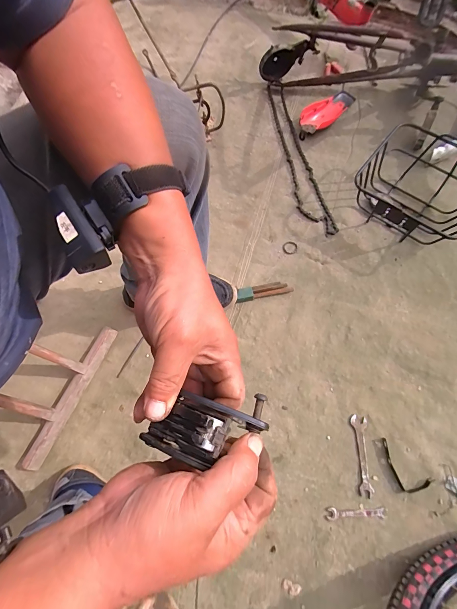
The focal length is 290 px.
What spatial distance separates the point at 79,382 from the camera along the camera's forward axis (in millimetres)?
649

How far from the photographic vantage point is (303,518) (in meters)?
0.574

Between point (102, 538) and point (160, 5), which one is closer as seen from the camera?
point (102, 538)

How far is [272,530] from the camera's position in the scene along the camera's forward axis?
0.572m

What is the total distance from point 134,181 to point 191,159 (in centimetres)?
12.2

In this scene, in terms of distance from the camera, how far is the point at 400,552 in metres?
0.548

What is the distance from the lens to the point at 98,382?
67.6cm

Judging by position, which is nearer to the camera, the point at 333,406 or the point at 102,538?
the point at 102,538

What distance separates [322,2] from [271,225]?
0.728 metres

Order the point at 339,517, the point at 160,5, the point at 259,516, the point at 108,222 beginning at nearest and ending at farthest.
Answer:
the point at 259,516 → the point at 108,222 → the point at 339,517 → the point at 160,5

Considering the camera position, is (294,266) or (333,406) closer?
(333,406)

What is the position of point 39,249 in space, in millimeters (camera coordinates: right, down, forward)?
(-220, -64, 341)

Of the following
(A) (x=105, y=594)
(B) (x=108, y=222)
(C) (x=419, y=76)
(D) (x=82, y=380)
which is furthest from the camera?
(C) (x=419, y=76)

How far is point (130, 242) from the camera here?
242 mm

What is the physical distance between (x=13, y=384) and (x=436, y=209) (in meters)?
1.077

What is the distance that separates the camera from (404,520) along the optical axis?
0.562 m

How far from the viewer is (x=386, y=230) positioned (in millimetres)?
730

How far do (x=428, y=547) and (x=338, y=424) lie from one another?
0.251 metres

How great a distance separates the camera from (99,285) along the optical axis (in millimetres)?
756

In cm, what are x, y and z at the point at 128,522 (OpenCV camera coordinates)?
(-5.6, 12.3, 16.6)

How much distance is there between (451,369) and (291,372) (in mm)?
346

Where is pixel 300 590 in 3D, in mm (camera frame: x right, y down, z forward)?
(132, 524, 537)

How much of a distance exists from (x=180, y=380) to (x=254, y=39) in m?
1.232
